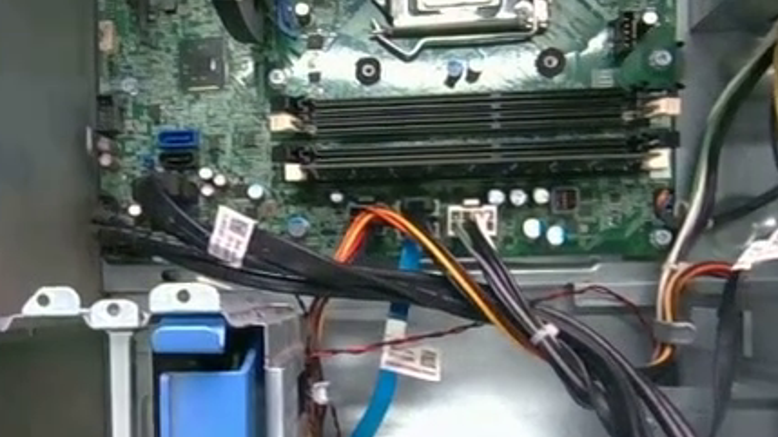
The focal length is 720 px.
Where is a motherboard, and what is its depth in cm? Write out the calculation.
Pixel: (450, 49)
Opposite edges: (98, 66), (680, 66)
Span in the image = 680 - 98 = 582 px
True span ~ 24.7 cm
Depth = focal length * true span / span in the image = 720 * 24.7 / 582 = 30.6 cm
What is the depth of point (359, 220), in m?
0.278
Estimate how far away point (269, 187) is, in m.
0.313
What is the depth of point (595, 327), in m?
0.309
